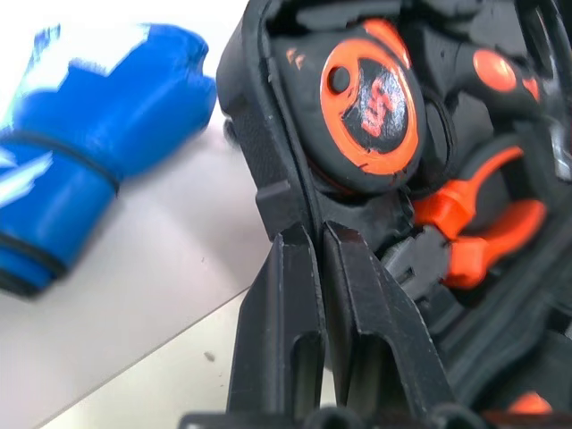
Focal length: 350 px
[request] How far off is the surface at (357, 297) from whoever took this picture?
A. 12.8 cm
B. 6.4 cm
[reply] B
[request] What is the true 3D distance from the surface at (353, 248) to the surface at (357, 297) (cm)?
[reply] 1.6 cm.
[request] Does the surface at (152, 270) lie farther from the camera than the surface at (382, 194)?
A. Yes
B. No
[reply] A
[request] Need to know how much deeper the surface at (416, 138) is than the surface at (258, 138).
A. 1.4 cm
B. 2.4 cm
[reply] B
